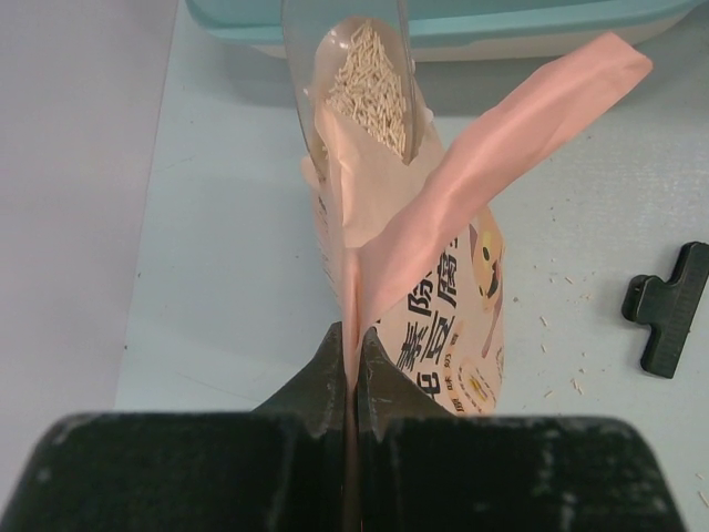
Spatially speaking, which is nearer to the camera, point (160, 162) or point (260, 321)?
point (260, 321)

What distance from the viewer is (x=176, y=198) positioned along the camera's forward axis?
0.524 m

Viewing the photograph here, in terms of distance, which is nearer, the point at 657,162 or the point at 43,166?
the point at 657,162

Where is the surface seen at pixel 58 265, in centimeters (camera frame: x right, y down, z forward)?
(-32.3, -0.4, 46.1)

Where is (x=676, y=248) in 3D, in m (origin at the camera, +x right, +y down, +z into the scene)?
(0.238, -0.015, 0.320)

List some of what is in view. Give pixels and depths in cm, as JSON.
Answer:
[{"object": "black clip", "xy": [664, 310], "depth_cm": 31.3}]

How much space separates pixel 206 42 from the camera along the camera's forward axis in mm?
519

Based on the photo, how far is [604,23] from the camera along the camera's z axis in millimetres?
264

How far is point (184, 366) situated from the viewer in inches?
19.92

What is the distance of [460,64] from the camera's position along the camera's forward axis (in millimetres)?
390

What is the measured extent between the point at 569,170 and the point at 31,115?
1.649 feet

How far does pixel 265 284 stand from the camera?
466mm

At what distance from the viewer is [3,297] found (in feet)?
1.375

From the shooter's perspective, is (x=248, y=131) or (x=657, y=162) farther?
(x=248, y=131)

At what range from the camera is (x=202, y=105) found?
516mm

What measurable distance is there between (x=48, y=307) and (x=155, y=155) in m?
0.217

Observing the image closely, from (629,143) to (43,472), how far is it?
401 mm

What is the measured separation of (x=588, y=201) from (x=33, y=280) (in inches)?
20.94
